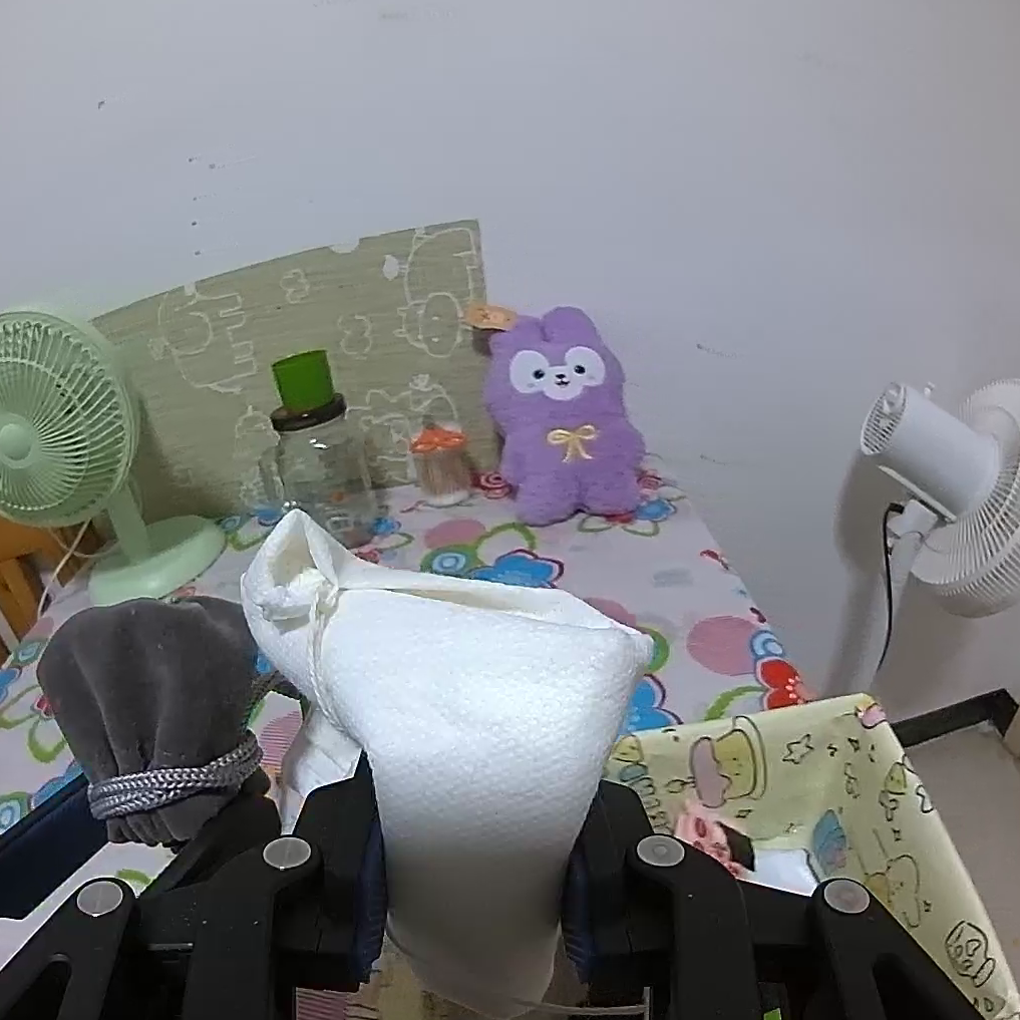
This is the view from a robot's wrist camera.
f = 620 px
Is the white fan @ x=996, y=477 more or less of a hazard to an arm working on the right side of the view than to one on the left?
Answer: more
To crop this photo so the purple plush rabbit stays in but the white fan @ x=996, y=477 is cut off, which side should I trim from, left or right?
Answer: right
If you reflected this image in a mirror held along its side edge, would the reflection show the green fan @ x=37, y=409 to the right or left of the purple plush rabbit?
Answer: right
